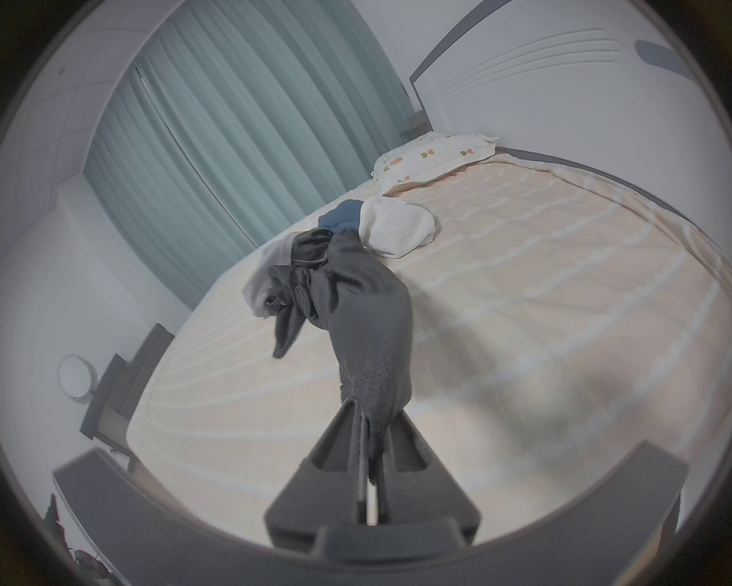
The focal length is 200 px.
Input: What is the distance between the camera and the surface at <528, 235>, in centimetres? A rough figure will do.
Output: 24 centimetres.
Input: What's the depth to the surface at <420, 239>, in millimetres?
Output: 343 millimetres.
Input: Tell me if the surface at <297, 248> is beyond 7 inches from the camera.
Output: Yes.
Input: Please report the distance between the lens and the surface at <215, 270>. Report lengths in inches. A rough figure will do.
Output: 72 inches.
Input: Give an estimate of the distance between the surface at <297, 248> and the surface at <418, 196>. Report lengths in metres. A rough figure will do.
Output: 0.37 metres.
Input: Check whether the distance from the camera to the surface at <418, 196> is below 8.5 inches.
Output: No.
